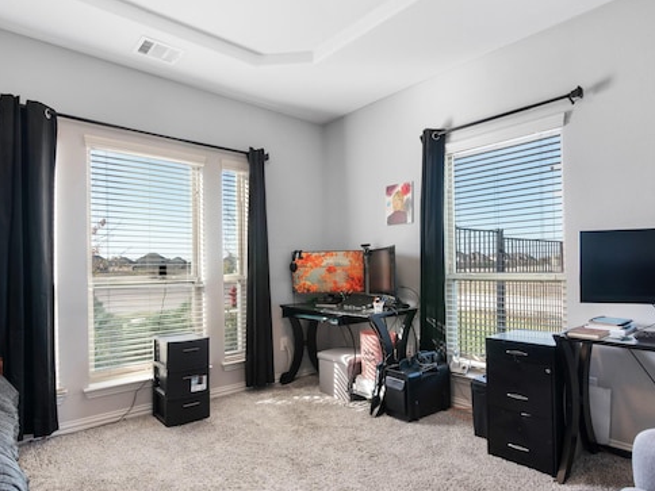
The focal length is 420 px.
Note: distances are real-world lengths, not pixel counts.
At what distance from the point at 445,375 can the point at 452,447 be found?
0.71 metres

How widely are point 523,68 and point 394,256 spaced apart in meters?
1.67

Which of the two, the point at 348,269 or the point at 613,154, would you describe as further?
the point at 348,269

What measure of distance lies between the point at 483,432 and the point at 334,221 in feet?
7.98

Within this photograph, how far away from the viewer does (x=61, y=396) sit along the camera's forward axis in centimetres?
275

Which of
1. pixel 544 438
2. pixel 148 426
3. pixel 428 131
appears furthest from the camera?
pixel 428 131

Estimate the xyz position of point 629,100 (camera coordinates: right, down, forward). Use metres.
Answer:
(1.75, -0.84, 2.52)

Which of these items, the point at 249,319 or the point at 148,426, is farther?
the point at 249,319

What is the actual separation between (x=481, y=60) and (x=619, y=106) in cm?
105

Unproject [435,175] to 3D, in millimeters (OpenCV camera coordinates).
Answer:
(852, -555, 3370)

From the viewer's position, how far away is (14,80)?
2.68 metres

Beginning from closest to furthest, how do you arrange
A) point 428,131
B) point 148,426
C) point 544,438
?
1. point 544,438
2. point 148,426
3. point 428,131

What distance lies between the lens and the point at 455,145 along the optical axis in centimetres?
336

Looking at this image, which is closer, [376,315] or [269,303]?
[376,315]

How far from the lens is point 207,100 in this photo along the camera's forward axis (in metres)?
3.64

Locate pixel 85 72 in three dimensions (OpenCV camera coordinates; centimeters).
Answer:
(-175, -125, 299)

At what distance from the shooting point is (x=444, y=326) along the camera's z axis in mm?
3309

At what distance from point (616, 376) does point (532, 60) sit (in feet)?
6.94

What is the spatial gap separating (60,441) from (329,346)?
251 centimetres

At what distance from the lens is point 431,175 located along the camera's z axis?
11.1ft

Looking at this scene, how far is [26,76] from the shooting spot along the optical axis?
2731 mm

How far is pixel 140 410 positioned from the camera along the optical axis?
3.10 metres

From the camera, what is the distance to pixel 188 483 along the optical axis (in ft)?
6.95
